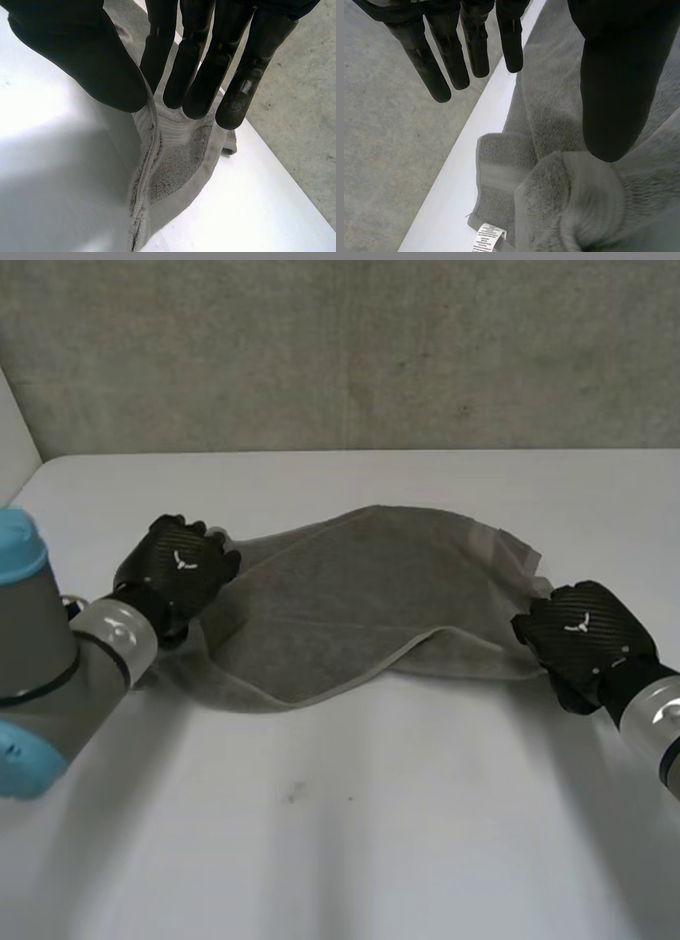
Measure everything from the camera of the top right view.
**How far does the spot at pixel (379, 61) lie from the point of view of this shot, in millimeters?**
512 millimeters.

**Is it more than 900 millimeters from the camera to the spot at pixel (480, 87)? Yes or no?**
No.

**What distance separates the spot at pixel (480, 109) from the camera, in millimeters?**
Roughly 592 millimeters.

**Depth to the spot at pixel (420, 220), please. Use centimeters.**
Roughly 53.2 centimeters from the viewpoint.

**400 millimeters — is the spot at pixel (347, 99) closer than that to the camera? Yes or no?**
No.

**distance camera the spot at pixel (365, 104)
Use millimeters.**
501 millimeters.

